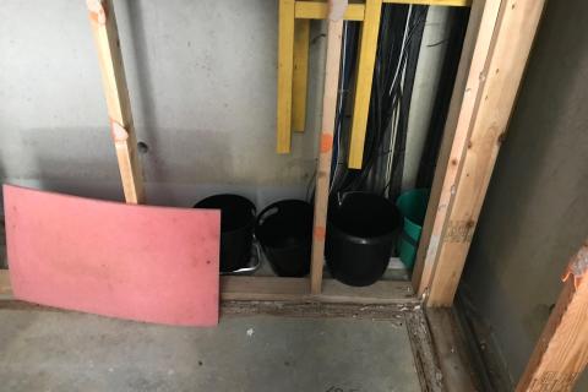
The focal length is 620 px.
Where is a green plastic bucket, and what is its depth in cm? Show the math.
Location: (410, 223)
Endpoints: (406, 266), (415, 189)
Size in pixels = √((415 - 406)² + (266 - 189)²) = 78 px
Real size ≈ 34.0 cm
Depth = focal length × real size / size in pixels = 620 × 34.0 / 78 = 270.3 cm
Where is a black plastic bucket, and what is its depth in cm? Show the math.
Location: (360, 237)
Endpoints: (352, 284), (368, 194)
Size in pixels = √((368 - 352)² + (284 - 194)²) = 91 px
Real size ≈ 37.5 cm
Depth = focal length × real size / size in pixels = 620 × 37.5 / 91 = 255.5 cm
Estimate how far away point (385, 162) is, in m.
2.659
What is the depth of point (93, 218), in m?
2.312
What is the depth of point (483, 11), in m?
1.966
